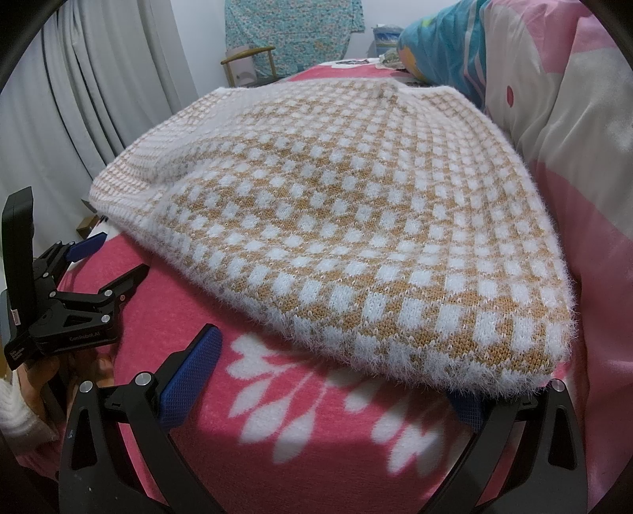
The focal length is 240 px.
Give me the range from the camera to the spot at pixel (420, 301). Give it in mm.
68 mm
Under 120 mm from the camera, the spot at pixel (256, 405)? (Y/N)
Y
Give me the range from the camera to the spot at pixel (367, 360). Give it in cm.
7.2 cm
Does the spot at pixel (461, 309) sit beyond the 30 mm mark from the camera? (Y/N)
Y
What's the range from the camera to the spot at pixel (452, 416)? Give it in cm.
6.9 cm
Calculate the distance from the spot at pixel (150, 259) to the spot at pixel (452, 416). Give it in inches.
7.7 in
